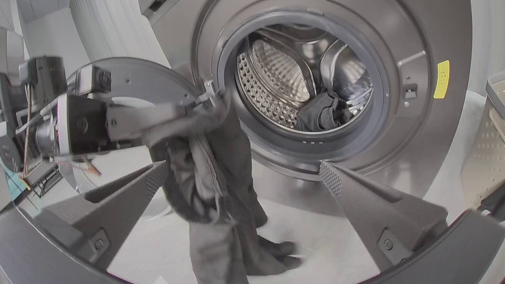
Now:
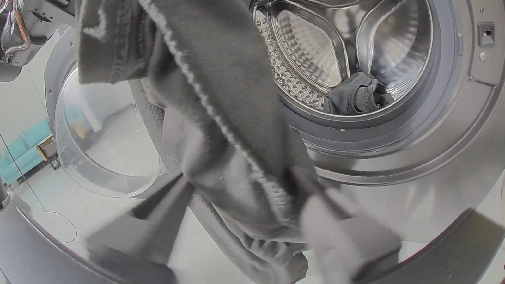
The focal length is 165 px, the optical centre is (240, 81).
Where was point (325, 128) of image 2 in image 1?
[298, 143]
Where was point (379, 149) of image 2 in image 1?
[335, 158]
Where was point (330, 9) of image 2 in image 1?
[297, 43]
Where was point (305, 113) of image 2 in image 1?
[281, 132]
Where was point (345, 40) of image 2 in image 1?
[311, 65]
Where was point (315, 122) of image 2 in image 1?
[290, 138]
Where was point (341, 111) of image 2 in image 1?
[309, 129]
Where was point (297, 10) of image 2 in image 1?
[270, 41]
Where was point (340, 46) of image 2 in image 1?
[306, 70]
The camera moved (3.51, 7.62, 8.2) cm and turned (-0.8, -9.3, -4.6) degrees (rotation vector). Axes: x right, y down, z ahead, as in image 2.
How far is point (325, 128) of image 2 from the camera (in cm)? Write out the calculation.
Match in image 1: (298, 143)
Lens distortion: too large to triangulate
Depth ≈ 27.2 cm
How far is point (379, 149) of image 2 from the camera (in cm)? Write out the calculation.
Match in image 1: (335, 158)
Lens distortion: too large to triangulate
Depth ≈ 17.3 cm
